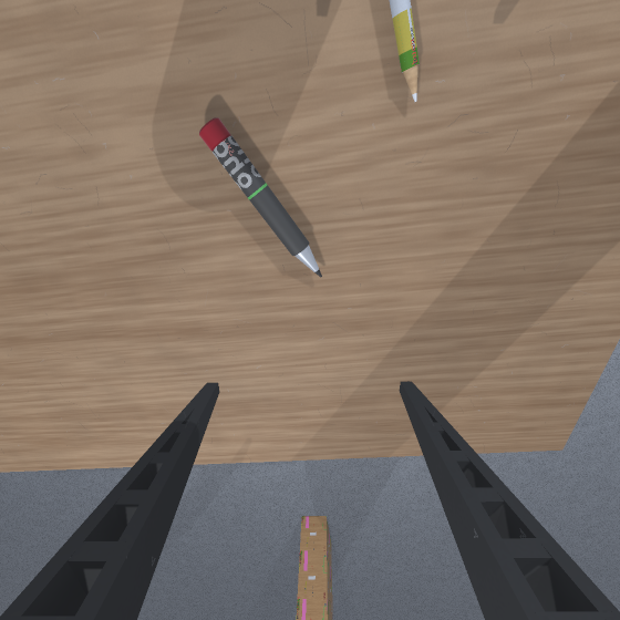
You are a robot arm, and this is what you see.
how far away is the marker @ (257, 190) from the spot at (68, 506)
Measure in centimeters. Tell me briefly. Just about 262.0 cm.
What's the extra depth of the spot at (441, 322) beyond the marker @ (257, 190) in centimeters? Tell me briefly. 6.3 cm behind.
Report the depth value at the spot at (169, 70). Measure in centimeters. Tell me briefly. It's 16.8 cm away.
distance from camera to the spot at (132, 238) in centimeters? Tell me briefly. Its depth is about 22.0 cm.
